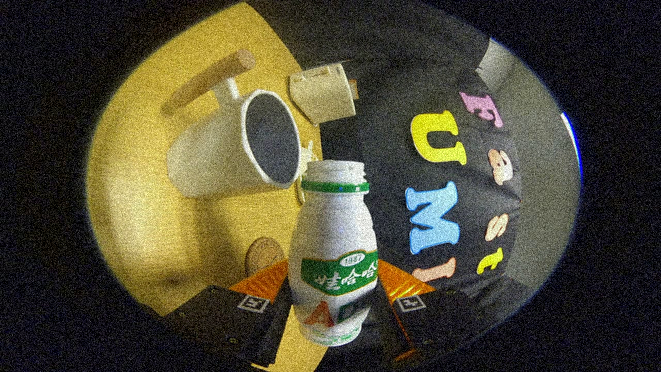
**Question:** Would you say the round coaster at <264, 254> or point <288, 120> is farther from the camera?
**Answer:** The round coaster at <264, 254>

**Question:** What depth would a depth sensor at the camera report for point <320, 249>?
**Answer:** 8.1 cm

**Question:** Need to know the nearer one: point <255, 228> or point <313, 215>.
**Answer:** Point <313, 215>

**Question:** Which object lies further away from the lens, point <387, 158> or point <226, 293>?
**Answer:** Point <387, 158>

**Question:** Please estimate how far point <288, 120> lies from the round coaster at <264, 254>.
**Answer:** 21.5 cm

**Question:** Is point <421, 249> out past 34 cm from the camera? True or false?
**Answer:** True

